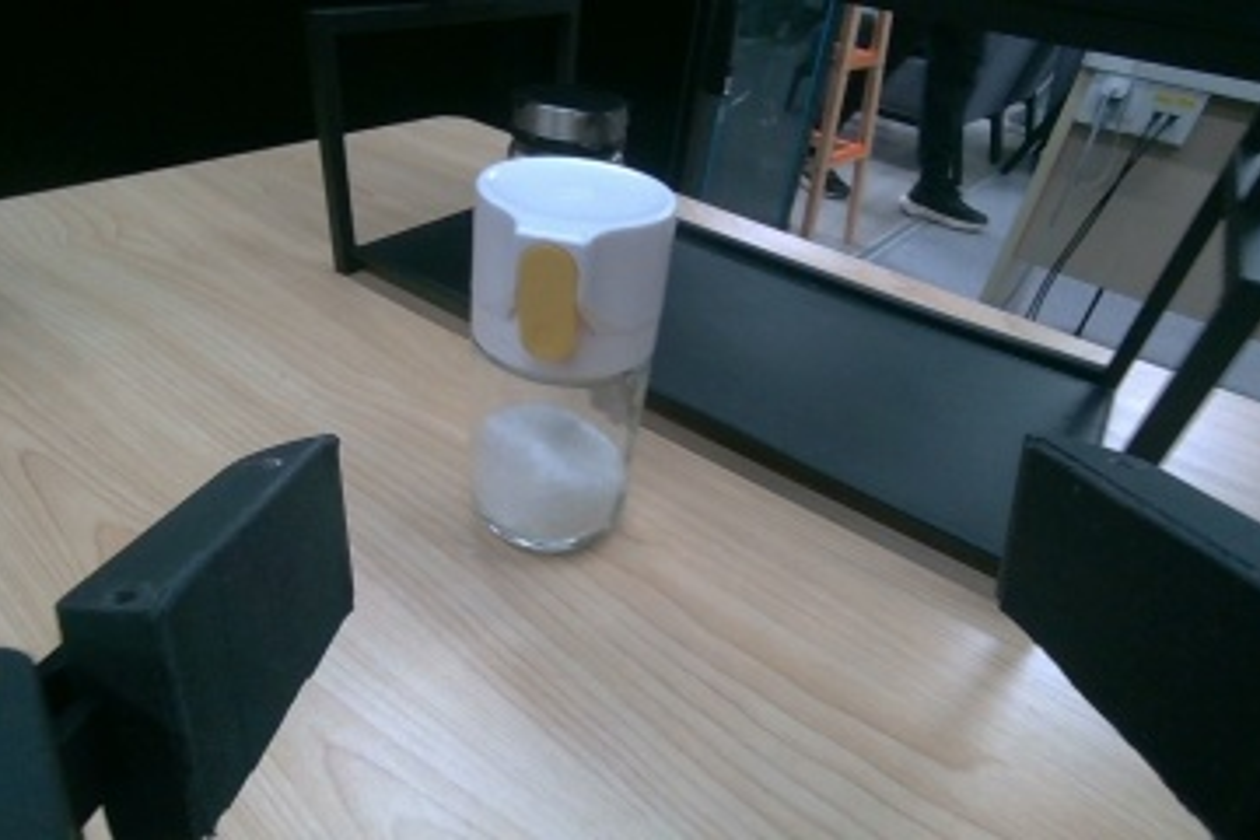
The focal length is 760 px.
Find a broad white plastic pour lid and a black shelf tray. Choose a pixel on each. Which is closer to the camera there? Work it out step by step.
Broad white plastic pour lid: at (572, 218), depth: about 20.1 cm
Black shelf tray: at (855, 390), depth: about 37.5 cm
Depths: 20.1 < 37.5
Closer: broad white plastic pour lid
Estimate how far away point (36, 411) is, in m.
0.312
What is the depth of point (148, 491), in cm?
28.2
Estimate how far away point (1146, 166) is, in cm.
127.8
